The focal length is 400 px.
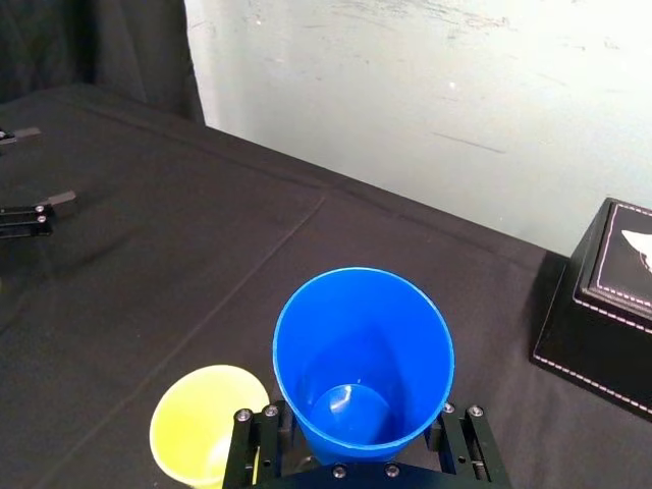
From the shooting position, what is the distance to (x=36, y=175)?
0.520 m

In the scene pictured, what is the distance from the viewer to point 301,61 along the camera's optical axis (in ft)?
2.537

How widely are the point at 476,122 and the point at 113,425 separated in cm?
63.6

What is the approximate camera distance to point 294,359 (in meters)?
0.164

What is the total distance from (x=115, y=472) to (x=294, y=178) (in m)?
0.362

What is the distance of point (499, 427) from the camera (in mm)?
297

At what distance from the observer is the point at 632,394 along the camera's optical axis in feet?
0.966

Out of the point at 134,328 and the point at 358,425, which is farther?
the point at 134,328

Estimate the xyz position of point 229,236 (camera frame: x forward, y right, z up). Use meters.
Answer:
(0.440, -0.110, 0.016)

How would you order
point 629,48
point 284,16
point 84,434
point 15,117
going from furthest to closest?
point 284,16 → point 15,117 → point 629,48 → point 84,434

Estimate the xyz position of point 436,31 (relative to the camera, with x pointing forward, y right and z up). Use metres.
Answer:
(0.605, 0.162, 0.335)

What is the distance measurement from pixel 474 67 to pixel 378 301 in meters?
0.568

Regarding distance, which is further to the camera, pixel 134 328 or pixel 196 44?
pixel 196 44

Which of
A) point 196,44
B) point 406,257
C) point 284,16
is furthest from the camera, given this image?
point 196,44

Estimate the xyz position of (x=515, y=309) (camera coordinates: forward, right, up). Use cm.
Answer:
(37.4, 17.4, -5.5)

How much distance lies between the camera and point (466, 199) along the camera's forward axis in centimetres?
74.8

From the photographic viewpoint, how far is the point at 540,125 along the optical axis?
1.975ft

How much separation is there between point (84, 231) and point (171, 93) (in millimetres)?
462

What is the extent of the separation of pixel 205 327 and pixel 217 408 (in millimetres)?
117

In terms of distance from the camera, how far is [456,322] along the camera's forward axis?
0.363 meters

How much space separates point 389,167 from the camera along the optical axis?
803mm

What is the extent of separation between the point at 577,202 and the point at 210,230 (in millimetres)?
565

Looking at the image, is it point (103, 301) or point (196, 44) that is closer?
point (103, 301)
